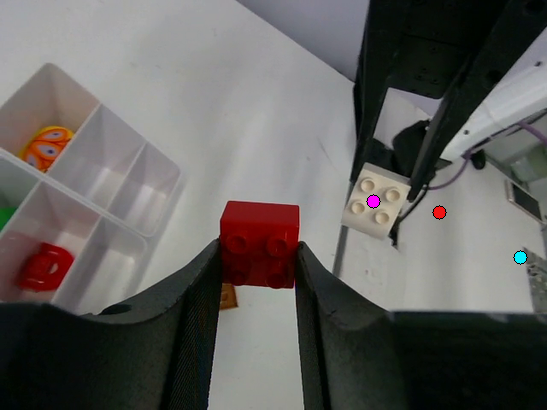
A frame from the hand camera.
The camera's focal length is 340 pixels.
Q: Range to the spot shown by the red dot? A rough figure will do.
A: 0.71 metres
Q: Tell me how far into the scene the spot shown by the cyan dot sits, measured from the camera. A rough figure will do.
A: 0.79 metres
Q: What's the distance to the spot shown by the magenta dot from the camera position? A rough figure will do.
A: 0.21 metres
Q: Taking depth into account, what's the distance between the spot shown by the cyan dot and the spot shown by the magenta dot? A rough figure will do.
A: 0.79 metres
